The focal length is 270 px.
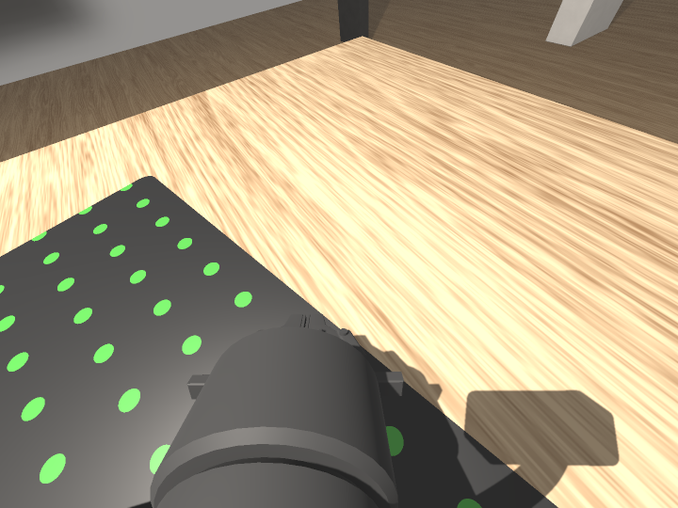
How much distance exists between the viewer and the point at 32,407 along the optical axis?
212 millimetres

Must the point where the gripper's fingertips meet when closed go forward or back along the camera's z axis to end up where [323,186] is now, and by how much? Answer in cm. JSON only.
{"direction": "forward", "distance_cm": 16.8}

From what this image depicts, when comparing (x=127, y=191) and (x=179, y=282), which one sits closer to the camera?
(x=179, y=282)

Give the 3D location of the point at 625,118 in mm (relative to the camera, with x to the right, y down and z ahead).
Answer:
(1555, -738, 1466)

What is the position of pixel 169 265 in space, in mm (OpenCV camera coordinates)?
(-179, 12, 284)

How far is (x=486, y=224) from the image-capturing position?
0.912 ft

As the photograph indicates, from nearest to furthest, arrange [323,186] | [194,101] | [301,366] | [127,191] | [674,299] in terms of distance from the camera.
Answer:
[301,366], [674,299], [323,186], [127,191], [194,101]

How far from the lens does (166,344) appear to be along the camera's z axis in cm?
23.2

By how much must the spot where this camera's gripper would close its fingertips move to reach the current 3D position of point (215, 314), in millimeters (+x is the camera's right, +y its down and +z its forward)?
(-93, 12, 76)

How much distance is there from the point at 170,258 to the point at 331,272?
17.6 cm

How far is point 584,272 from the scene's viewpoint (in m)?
0.237

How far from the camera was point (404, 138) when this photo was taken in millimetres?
382

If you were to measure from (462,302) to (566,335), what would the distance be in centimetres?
7.6

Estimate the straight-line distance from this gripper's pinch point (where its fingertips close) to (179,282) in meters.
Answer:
0.173

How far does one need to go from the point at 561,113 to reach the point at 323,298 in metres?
0.431

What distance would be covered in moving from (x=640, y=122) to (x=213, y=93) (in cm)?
208.5

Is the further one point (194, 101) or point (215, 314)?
point (194, 101)

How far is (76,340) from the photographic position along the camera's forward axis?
243 millimetres

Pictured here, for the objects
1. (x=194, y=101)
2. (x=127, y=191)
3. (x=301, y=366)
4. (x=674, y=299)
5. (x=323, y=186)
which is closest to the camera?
(x=301, y=366)

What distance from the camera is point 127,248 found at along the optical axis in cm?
30.4

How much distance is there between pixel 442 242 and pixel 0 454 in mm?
387

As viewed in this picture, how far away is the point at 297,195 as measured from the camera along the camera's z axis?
33.2 centimetres

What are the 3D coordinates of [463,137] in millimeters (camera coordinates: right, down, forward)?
(171, -159, 371)

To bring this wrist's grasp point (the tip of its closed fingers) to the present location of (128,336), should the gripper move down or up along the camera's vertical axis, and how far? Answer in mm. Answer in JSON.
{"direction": "down", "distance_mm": 30}

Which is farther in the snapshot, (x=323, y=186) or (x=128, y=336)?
(x=323, y=186)

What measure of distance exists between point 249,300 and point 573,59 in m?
2.823

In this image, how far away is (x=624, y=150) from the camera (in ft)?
1.068
